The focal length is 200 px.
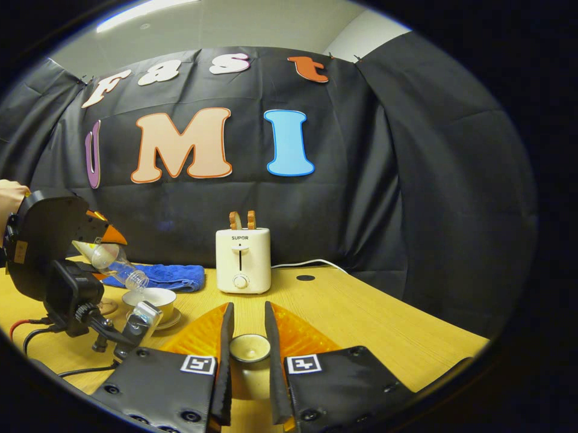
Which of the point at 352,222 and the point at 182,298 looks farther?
the point at 352,222

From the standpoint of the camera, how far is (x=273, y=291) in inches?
17.64

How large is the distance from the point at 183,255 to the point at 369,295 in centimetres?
62.1

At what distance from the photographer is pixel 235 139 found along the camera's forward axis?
0.619m

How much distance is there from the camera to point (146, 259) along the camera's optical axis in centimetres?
58.0

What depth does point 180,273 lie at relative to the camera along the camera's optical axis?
454mm

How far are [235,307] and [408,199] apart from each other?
2.226 ft

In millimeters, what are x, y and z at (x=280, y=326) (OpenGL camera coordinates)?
(-2, -76, -99)

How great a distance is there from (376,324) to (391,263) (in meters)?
0.469

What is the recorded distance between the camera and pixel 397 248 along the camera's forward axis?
644mm

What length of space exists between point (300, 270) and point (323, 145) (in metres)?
0.528

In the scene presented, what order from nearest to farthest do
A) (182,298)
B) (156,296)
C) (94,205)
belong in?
1. (156,296)
2. (182,298)
3. (94,205)

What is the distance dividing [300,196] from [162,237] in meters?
0.527

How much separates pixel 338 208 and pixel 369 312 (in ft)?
1.459

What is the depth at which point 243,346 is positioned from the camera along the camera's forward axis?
0.297ft

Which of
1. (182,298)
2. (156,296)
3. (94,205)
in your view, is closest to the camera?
(156,296)

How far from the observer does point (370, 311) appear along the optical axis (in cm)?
30.7

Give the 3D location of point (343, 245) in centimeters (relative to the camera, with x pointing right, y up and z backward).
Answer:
(20.9, -12.2, -70.1)

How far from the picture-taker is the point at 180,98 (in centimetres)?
56.3

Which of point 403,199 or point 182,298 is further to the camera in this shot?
point 403,199

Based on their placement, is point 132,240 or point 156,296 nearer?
point 156,296

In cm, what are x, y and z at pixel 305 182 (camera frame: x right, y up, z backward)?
(6.1, 13.5, -66.6)

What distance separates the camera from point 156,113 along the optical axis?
20.54 inches
